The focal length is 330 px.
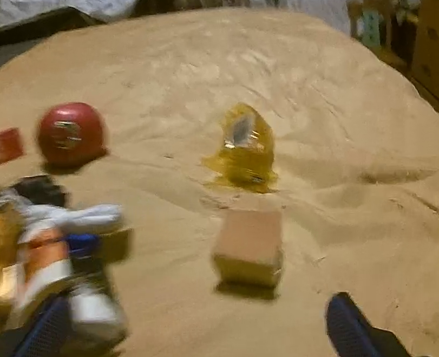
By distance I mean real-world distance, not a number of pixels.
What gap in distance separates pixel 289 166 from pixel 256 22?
0.773 m

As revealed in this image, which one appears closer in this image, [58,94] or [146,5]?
[58,94]

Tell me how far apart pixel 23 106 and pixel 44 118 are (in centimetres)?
29.5

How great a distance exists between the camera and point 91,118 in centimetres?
31.0

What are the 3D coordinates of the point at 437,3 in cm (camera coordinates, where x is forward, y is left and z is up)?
(109.2, -98.6, 79.8)

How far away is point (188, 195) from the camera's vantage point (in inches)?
10.78

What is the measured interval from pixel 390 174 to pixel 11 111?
58.5cm

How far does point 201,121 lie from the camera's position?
0.389m

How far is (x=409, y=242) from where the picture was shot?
0.706 ft

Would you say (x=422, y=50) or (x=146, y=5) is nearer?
(x=422, y=50)

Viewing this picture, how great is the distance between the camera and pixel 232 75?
1.745 feet

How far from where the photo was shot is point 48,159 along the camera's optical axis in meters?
0.300

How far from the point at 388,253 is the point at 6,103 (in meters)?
0.669

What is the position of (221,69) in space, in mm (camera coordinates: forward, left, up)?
(565, -5, 192)

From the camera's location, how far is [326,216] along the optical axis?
0.808ft

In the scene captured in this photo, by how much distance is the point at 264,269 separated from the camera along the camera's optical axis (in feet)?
0.607

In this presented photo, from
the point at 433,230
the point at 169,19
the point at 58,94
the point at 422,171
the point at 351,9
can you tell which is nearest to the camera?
the point at 433,230

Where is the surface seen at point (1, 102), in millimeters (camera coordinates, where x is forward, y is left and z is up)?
(565, 444, 166)

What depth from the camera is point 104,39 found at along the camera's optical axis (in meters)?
0.951

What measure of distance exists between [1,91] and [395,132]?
0.786 m

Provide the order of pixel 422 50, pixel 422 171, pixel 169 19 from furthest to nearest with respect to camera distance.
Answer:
pixel 422 50, pixel 169 19, pixel 422 171

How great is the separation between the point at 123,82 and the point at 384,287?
0.509 metres

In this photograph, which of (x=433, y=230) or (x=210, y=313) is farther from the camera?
(x=433, y=230)
